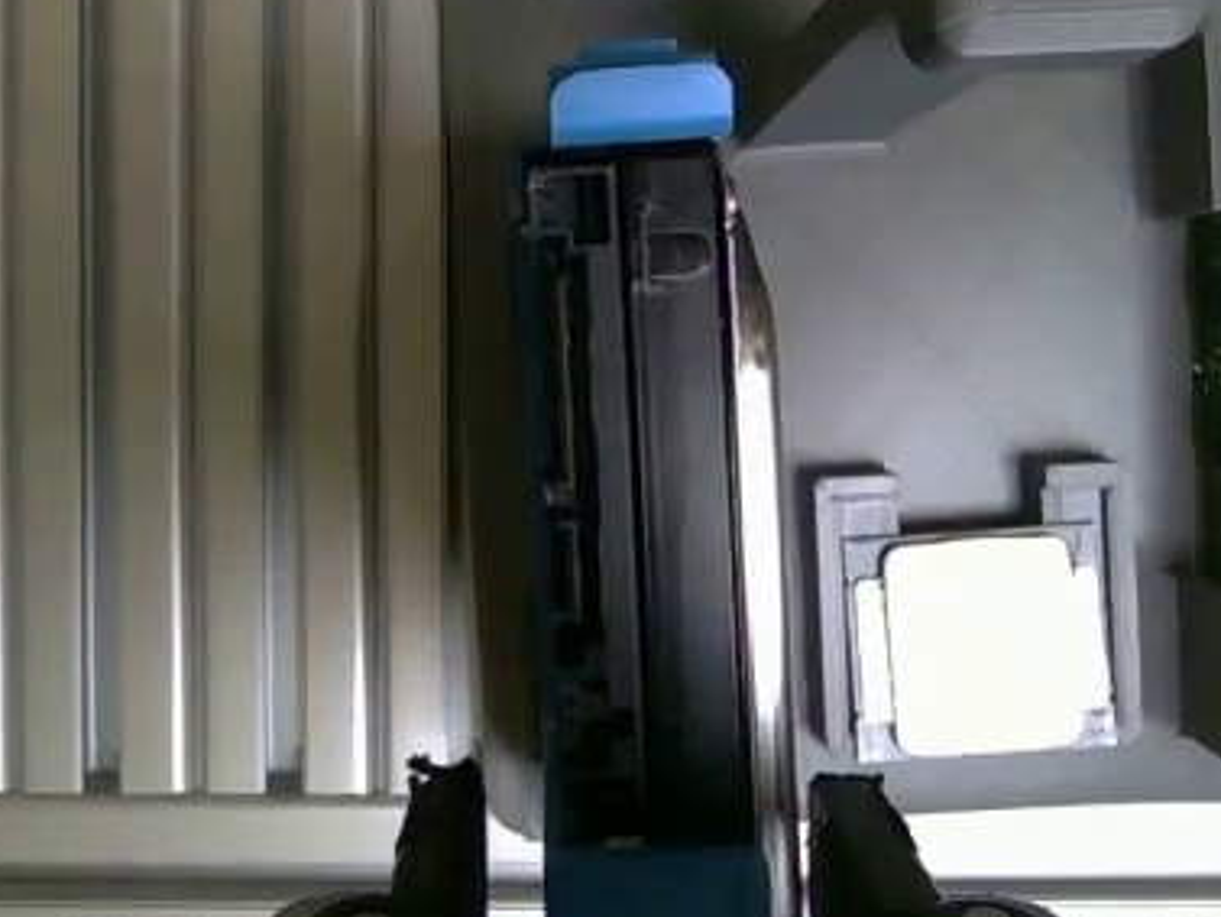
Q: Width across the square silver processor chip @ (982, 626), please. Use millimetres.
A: About 50 millimetres, judging by the image.
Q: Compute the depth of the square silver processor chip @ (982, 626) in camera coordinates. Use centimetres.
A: I'd estimate 25.2 centimetres.
